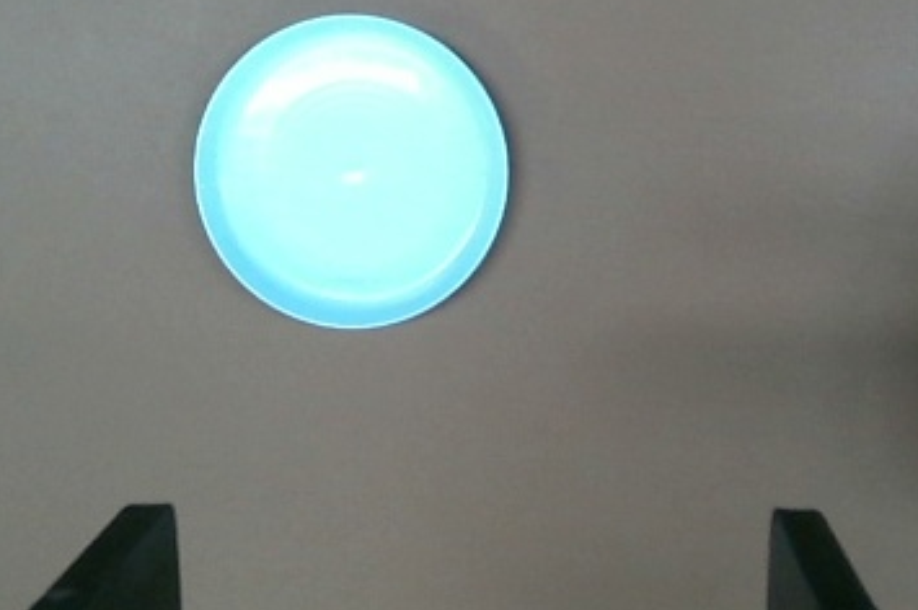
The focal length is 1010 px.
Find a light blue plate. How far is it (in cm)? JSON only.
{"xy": [352, 164], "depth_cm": 60.5}
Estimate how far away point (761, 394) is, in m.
0.617
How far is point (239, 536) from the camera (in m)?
0.622
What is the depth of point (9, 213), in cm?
61.0
